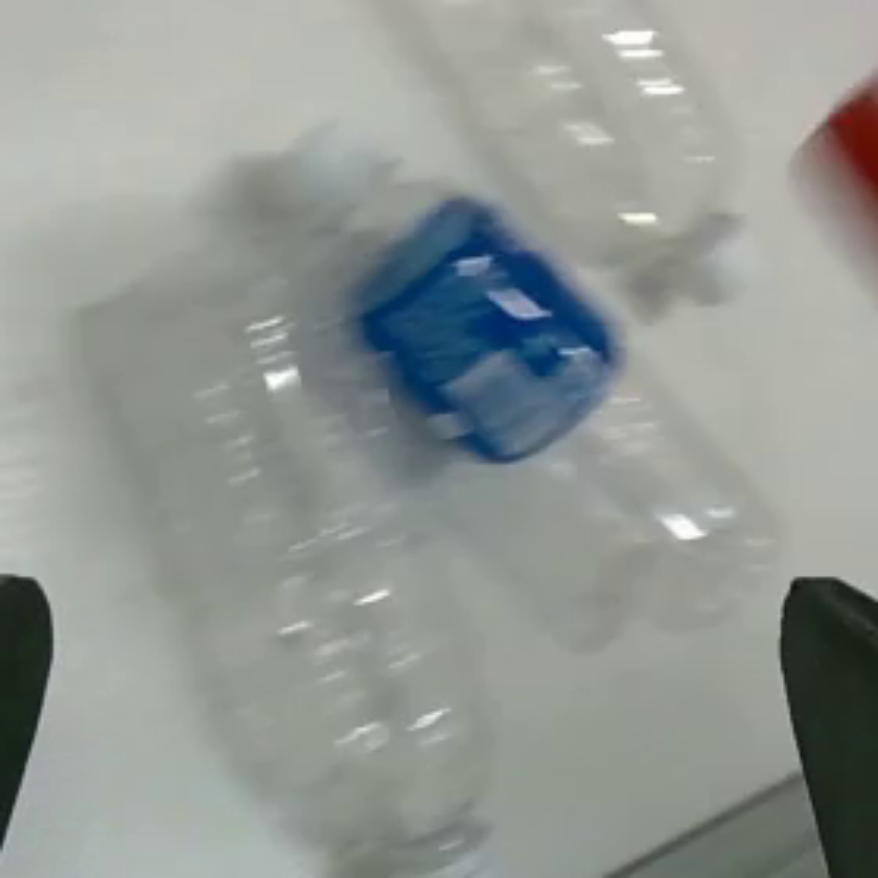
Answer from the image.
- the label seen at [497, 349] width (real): 8 cm
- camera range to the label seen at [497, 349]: 37 cm
